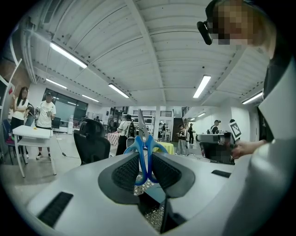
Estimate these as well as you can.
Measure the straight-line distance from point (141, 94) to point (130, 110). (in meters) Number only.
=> 1.77
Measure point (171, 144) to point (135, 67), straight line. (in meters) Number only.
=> 2.58
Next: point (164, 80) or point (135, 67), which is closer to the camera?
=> point (135, 67)
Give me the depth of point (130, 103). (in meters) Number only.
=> 4.41
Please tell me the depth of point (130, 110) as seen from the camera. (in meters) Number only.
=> 4.88
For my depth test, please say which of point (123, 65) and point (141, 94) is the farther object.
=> point (141, 94)
